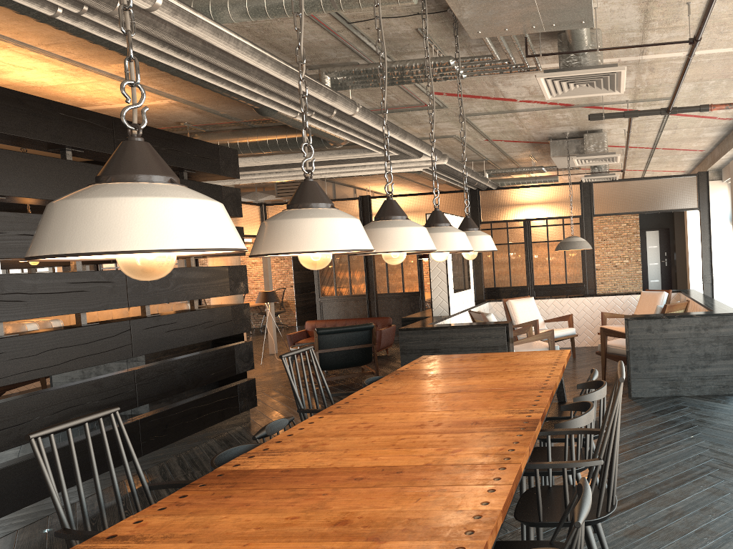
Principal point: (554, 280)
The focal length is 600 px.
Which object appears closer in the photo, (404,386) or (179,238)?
(179,238)

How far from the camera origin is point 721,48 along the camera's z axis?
484 centimetres

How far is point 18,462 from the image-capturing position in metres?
3.67

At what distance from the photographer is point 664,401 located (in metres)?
5.87

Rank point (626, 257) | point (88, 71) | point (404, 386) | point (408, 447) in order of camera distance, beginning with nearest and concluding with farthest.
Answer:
point (408, 447) → point (404, 386) → point (88, 71) → point (626, 257)

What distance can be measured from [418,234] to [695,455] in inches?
112

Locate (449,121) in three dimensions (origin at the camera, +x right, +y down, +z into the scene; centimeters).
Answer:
(-122, -182, 683)

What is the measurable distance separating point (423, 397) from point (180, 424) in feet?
10.3

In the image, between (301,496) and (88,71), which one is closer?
(301,496)

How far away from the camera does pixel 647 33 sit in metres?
4.40

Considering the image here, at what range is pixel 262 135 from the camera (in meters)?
6.12

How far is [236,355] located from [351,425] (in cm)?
380

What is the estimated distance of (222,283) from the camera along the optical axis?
5656mm

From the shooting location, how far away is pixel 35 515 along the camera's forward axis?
3.80 m

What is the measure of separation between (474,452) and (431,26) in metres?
3.02

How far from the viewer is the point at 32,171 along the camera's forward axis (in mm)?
3843

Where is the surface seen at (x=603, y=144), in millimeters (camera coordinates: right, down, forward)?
(622, -1771, 7716)

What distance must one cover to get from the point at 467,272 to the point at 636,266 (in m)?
7.29

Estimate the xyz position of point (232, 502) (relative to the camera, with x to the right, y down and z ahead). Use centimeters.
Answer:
(-102, 70, 188)

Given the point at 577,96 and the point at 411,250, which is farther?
the point at 577,96

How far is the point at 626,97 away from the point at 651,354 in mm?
2672

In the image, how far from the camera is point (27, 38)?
151 inches

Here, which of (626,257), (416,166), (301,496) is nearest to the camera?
(301,496)
